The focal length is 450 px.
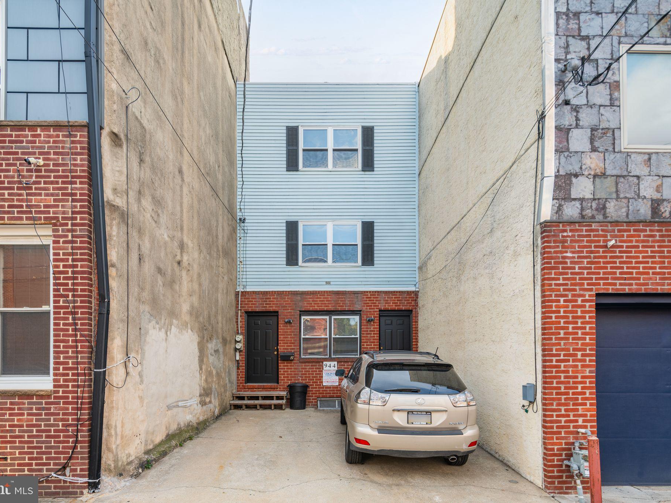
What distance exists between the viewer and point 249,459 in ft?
23.3

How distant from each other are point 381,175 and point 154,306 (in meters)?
8.64

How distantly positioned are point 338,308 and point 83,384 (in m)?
8.42

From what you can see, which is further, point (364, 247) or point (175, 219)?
point (364, 247)

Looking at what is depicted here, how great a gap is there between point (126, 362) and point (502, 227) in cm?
580

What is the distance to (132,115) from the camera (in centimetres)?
642

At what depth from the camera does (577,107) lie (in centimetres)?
594

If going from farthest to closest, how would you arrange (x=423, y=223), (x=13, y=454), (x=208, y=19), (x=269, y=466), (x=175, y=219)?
(x=423, y=223) > (x=208, y=19) > (x=175, y=219) > (x=269, y=466) > (x=13, y=454)

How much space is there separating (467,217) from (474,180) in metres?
0.77

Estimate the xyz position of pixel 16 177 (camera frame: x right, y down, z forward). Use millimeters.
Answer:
(-3865, -900, 5490)

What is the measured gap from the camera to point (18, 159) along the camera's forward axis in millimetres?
5486

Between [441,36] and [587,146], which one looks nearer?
[587,146]

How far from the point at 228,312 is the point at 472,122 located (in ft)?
25.8

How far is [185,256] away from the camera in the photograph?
28.7 feet

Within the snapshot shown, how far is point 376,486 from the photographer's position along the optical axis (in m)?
5.92

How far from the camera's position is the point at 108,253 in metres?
5.67

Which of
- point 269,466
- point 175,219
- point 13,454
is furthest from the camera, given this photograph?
point 175,219

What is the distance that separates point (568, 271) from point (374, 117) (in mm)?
9450

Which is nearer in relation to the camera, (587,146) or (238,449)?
(587,146)

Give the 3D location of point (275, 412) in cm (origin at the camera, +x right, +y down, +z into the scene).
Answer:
(-154, 411, 1157)

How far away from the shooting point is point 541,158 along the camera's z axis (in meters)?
5.93

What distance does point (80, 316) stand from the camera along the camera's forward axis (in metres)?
5.40

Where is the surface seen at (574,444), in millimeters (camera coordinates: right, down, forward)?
(2948, 2382, 5604)
